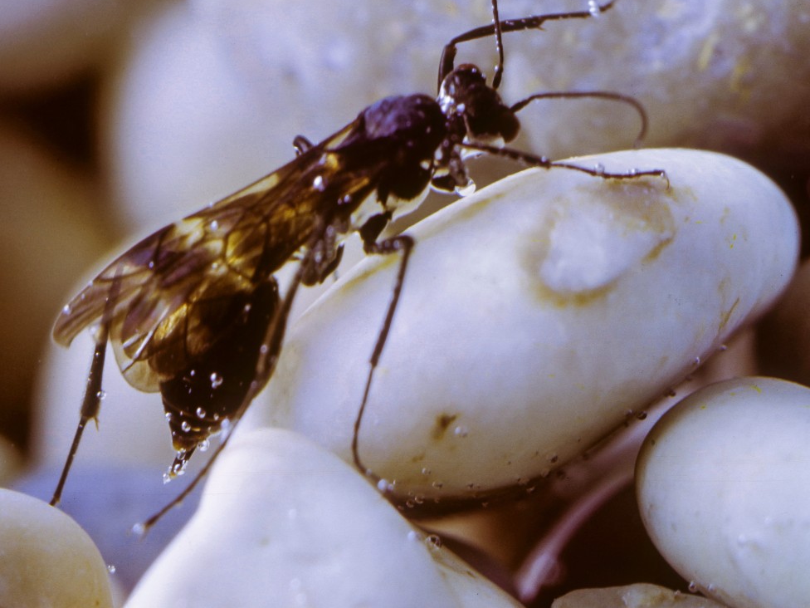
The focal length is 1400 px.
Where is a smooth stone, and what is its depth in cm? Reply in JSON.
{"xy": [535, 320], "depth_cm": 2.5}
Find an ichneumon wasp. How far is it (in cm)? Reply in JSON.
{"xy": [297, 216], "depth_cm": 2.8}
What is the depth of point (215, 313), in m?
0.027
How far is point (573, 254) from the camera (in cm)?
2.5
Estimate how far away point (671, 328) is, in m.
0.025
